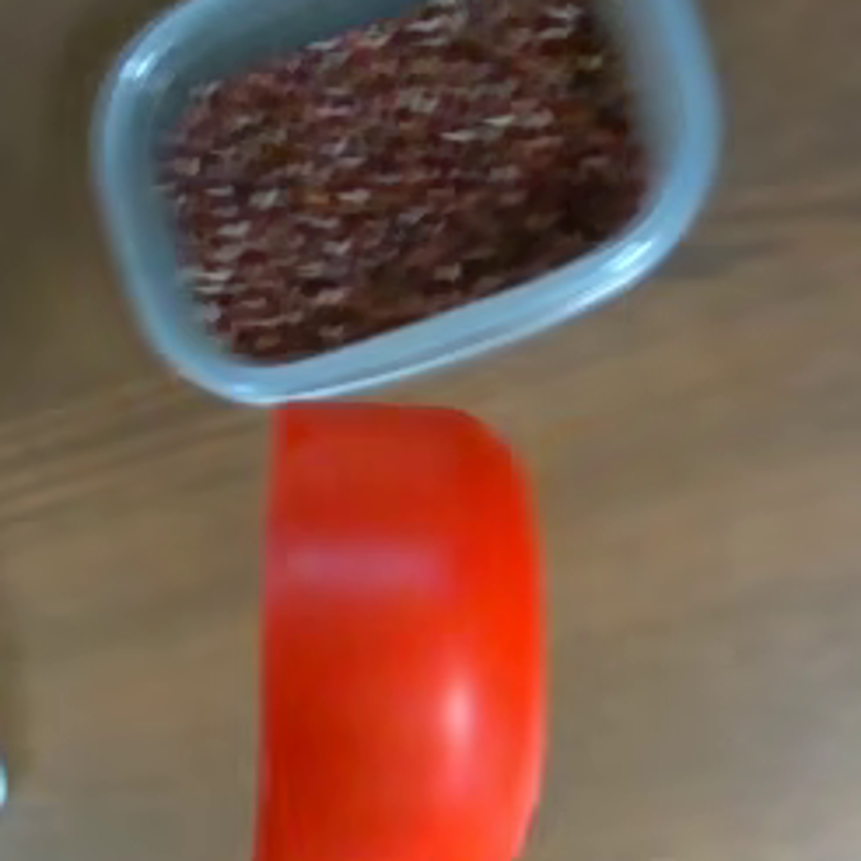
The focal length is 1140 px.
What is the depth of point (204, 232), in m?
0.342
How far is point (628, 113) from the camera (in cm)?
32.2
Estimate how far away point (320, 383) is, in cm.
31.7
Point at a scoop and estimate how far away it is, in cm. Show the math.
Location: (400, 764)
Edge pixels: (263, 668), (539, 679)
Apparent size = sqrt((539 - 263)^2 + (679 - 668)^2) = 276 px
True size ≈ 2.9 cm
Depth = focal length * true size / apparent size = 1140 * 2.9 / 276 = 12.0 cm
